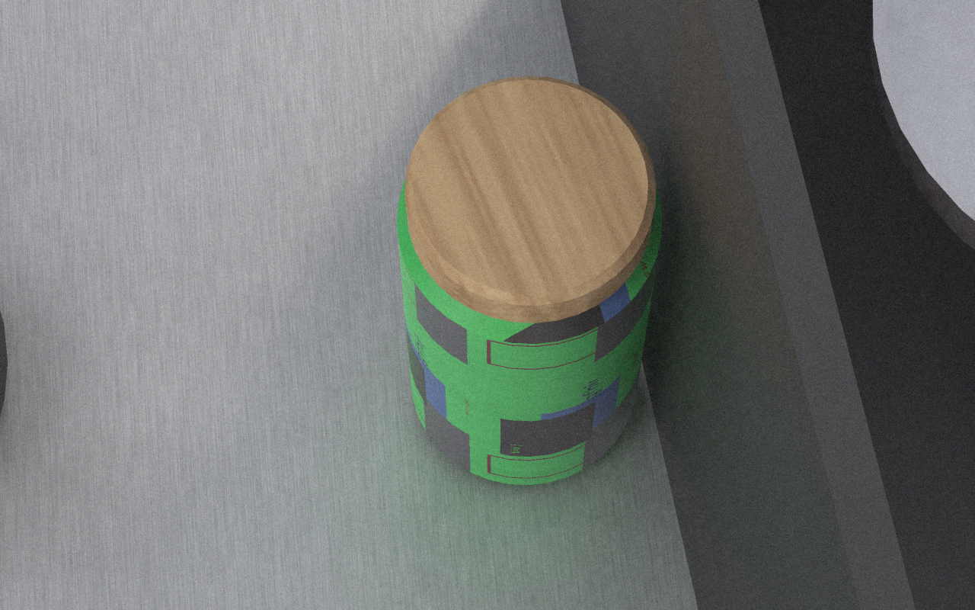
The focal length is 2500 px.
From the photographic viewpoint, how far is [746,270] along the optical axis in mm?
510

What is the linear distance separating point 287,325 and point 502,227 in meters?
0.15

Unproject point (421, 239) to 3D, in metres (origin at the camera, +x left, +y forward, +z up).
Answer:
(0.015, 0.574, 0.015)

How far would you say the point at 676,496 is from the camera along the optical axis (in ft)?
2.25

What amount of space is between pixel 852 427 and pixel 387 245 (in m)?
0.27

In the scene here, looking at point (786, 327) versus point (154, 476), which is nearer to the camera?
point (786, 327)

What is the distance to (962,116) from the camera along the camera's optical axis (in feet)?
2.20

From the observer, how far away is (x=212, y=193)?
72.6 cm

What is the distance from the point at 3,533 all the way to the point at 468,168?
19.3 cm

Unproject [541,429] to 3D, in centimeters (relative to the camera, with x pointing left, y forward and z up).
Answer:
(-1.4, 64.4, -3.2)

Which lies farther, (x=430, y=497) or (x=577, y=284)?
(x=430, y=497)

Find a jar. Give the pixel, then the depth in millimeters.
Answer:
[527, 276], 569 millimeters

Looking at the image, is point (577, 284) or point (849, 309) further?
point (849, 309)

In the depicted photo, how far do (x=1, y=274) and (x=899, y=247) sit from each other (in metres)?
0.26

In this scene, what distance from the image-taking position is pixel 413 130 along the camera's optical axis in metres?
0.73

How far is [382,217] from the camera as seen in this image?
28.46 inches

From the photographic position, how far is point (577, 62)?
0.73m

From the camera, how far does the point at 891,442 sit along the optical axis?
0.69 metres
